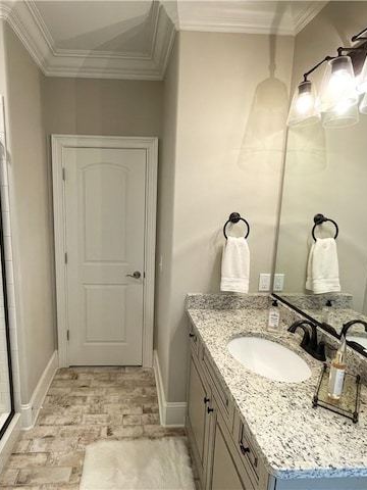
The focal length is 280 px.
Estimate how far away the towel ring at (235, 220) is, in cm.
178.8
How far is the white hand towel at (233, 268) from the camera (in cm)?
173.6
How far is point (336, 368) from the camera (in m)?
1.01
